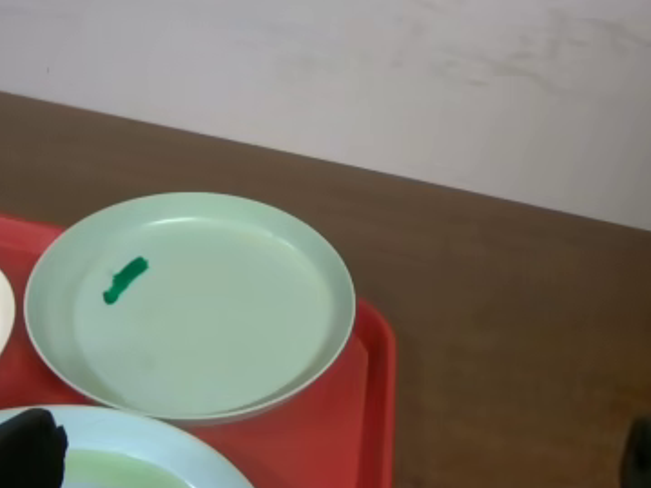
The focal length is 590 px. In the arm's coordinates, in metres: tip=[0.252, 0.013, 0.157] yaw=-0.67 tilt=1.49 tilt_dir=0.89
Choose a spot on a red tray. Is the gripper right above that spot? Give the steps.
Red tray: at (372, 429)
Spot straight below the gripper: below the image
Offset right in the image: about 0.045 m
Offset up in the image: about 0.152 m
Image right, in the arm's axes = (cos(yaw), sin(yaw)) = (cos(-0.67), sin(-0.67)) = (0.784, -0.621)
Image up, in the arm's axes = (-sin(yaw), cos(yaw)) = (0.621, 0.784)
Move = offset right * image right + offset up * image up = 0.045 * (0.784, -0.621) + 0.152 * (0.621, 0.784) = (0.130, 0.091) m
New position = tip + move = (0.252, 0.013) + (0.130, 0.091) = (0.382, 0.104) m
Distance to move = sqrt(0.130^2 + 0.091^2) = 0.159 m
Lined up (within 0.02 m)? 0.159 >= 0.02, so no
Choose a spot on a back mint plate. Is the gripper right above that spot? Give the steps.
Back mint plate: at (191, 305)
Spot straight below the gripper: below the image
Offset right in the image: about -0.065 m
Offset up in the image: about 0.228 m
Image right, in the arm's axes = (cos(yaw), sin(yaw)) = (cos(-0.67), sin(-0.67)) = (0.784, -0.621)
Image up, in the arm's axes = (-sin(yaw), cos(yaw)) = (0.621, 0.784)
Move = offset right * image right + offset up * image up = -0.065 * (0.784, -0.621) + 0.228 * (0.621, 0.784) = (0.091, 0.219) m
New position = tip + move = (0.252, 0.013) + (0.091, 0.219) = (0.343, 0.232) m
Distance to move = sqrt(0.091^2 + 0.219^2) = 0.237 m
Lined up (within 0.02 m)? 0.237 >= 0.02, so no
